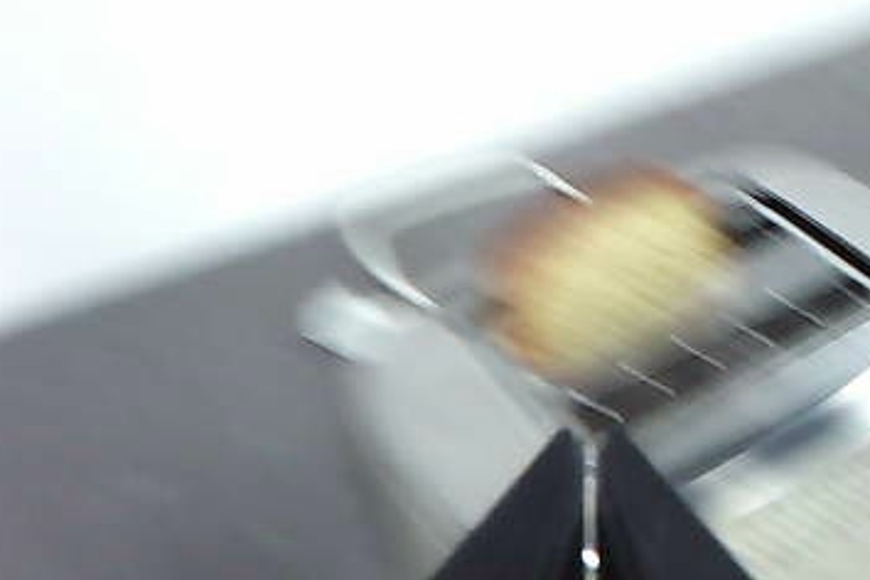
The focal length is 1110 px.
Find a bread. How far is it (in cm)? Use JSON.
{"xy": [598, 276], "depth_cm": 44.1}
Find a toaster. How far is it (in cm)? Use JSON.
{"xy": [831, 411], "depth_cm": 39.6}
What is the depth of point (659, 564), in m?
0.09
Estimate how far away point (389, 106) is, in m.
0.83
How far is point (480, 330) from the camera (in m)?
0.44
